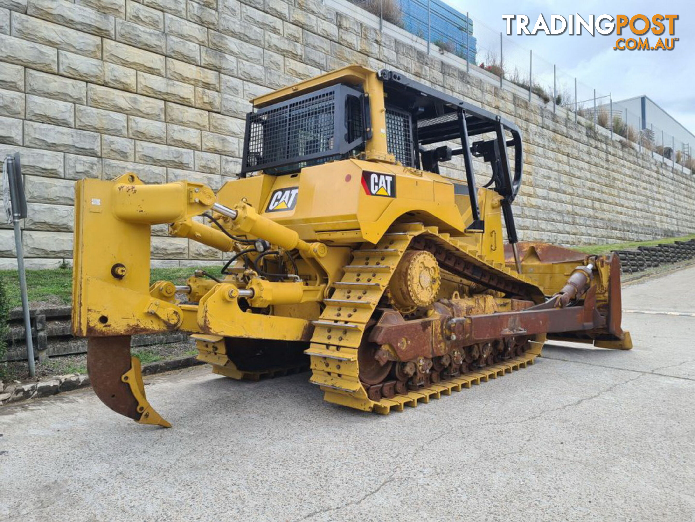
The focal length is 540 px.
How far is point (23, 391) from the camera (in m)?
4.766
